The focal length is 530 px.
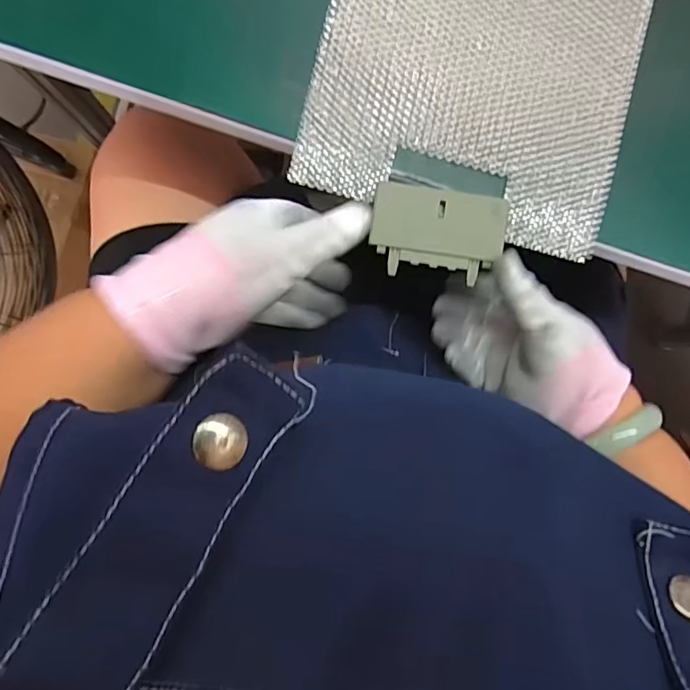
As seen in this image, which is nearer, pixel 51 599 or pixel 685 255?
pixel 51 599

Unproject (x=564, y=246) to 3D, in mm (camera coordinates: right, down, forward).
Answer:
(144, -65, 344)

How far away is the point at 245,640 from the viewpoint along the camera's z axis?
0.469 ft

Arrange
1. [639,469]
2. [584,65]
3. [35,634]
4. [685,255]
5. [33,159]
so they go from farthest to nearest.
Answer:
[33,159] → [685,255] → [584,65] → [639,469] → [35,634]

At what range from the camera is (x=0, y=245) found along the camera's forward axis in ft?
2.247

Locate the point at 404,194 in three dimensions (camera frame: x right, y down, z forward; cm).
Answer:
(3.8, -9.7, 34.2)

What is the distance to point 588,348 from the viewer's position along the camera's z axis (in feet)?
1.058

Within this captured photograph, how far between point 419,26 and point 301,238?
0.174m

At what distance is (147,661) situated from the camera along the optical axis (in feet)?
0.409

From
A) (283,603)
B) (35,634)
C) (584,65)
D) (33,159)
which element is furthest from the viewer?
(33,159)

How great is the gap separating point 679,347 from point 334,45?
3.503 feet

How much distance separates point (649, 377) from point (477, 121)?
0.962m

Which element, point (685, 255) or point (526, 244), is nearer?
point (526, 244)

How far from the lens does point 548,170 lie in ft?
1.125

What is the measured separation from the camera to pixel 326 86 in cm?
33.8

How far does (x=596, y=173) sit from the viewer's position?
0.340m

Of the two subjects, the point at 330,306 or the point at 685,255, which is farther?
the point at 685,255

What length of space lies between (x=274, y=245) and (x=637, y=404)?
0.787 ft

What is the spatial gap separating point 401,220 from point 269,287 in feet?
0.360

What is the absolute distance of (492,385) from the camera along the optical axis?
15.17 inches

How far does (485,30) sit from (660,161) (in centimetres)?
22.2

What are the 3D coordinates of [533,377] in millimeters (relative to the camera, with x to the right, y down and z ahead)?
(122, 21, 339)

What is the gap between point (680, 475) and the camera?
307 millimetres
